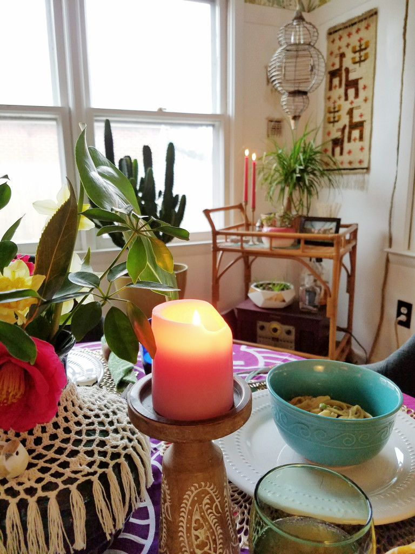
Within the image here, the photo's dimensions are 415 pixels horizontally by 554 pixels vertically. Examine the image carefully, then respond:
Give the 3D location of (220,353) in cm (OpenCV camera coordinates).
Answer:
(1, 6, 35)

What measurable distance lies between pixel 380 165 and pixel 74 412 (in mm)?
1957

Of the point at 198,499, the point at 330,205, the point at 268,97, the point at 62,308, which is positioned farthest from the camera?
the point at 268,97

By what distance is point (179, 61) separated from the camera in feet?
7.18

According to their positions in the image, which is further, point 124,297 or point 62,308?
point 124,297

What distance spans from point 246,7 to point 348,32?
0.54 m

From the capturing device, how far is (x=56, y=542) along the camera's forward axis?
1.26 ft

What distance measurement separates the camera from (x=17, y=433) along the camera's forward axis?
400 mm

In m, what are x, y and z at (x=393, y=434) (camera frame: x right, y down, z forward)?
(0.28, 0.24, 0.62)

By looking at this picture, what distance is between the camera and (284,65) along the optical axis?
196cm

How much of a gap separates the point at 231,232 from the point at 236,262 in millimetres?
615

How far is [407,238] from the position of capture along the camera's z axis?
1913 mm

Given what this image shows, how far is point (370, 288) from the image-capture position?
2.14m

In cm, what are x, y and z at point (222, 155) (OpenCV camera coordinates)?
(9, -68, 234)

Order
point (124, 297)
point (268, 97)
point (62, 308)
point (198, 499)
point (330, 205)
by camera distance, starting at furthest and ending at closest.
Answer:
1. point (268, 97)
2. point (330, 205)
3. point (124, 297)
4. point (62, 308)
5. point (198, 499)

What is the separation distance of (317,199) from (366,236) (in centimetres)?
44

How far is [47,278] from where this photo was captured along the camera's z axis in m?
0.38

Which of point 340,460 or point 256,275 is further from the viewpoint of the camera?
point 256,275

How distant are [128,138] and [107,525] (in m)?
2.02

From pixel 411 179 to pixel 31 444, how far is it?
1.91 meters

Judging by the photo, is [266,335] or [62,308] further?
[266,335]

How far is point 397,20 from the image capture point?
182cm

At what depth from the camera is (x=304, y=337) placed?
6.40ft
